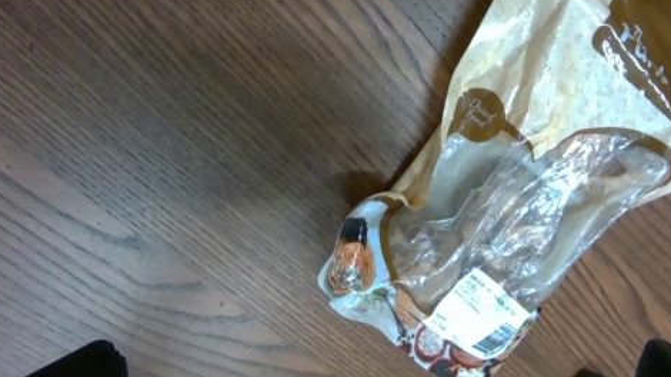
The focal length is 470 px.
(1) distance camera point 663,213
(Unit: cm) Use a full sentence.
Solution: Relative to the camera, point 663,213 sits at a depth of 23.9 cm.
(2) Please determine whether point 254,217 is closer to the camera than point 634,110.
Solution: nope
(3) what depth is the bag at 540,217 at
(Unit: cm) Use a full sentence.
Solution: The bag at 540,217 sits 20.6 cm from the camera.
